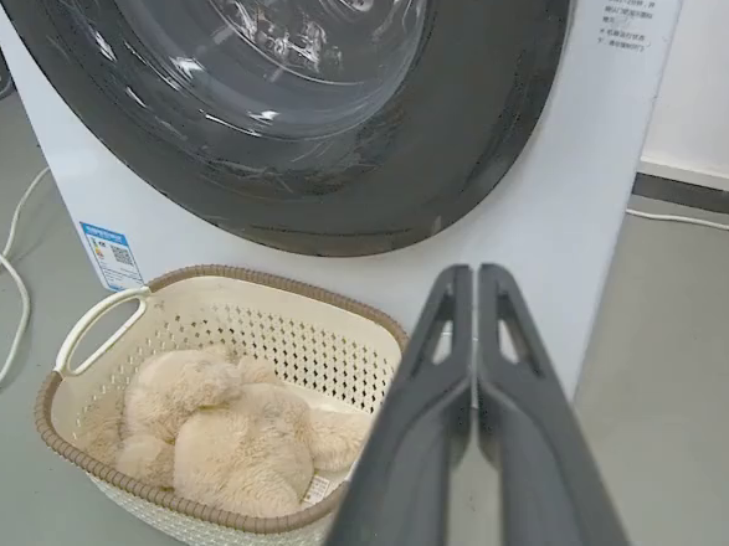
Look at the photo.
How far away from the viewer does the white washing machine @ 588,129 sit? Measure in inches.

16.0

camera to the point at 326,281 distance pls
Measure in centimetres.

63.9

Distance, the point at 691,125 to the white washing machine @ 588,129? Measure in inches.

24.0

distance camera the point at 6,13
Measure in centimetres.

55.9

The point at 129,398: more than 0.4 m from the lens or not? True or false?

true

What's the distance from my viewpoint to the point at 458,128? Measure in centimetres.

41.2

